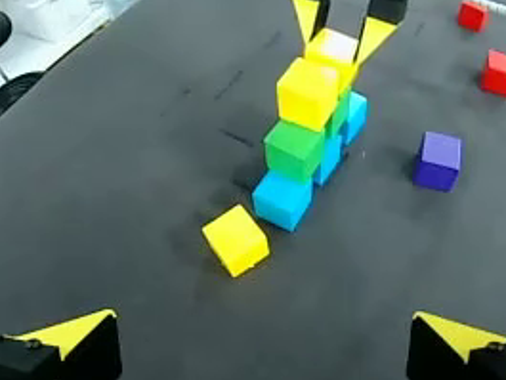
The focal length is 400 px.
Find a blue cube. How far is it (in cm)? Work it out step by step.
Position in the image: (279, 199)
Edges: (257, 187), (306, 208)
Apparent size = √((306 - 257)² + (208 - 187)²) = 53 px
Actual size ≈ 3.6 cm
Distance = focal length · actual size / apparent size = 400 · 3.6 / 53 = 27.2 cm
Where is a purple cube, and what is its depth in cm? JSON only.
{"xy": [438, 167], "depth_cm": 27.2}
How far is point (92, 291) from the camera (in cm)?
26.5
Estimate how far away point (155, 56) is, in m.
0.42
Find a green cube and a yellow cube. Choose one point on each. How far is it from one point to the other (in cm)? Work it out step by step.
Green cube: pixel (293, 147), depth ≈ 25.1 cm
Yellow cube: pixel (237, 239), depth ≈ 25.1 cm
Difference in the image plane ≈ 6.7 cm
Depth difference = 25.1 - 25.1 = 0.0 cm
Total distance = √(difference in the image plane² + depth difference²) = √(6.7² + 0.0²) = 6.7 cm
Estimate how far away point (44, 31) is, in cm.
143.7
